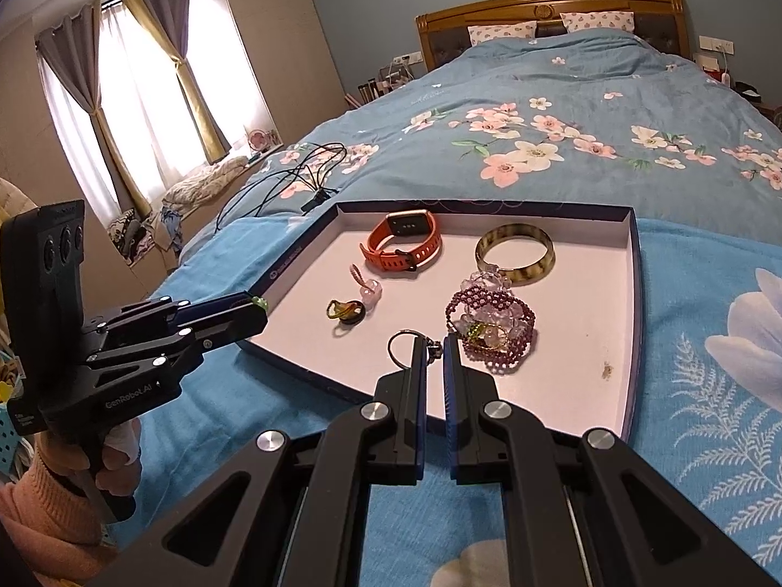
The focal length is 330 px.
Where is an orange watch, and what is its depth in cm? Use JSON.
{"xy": [413, 223], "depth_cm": 30.9}
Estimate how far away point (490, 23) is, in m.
1.697
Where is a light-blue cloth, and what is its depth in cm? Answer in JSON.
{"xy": [199, 431], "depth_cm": 19.4}
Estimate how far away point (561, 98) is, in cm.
78.8
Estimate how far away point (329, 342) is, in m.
0.241
